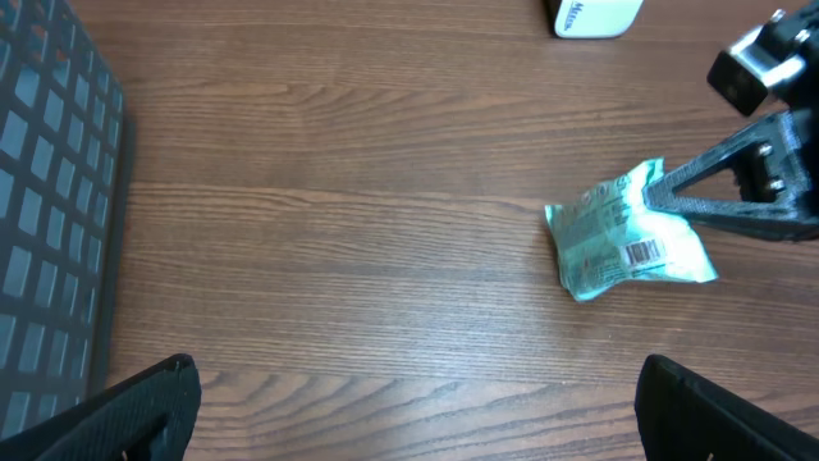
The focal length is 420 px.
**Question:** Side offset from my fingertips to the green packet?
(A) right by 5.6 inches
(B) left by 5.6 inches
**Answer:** (A) right by 5.6 inches

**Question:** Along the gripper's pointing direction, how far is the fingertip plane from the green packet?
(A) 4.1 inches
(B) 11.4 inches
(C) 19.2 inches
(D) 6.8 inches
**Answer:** (D) 6.8 inches

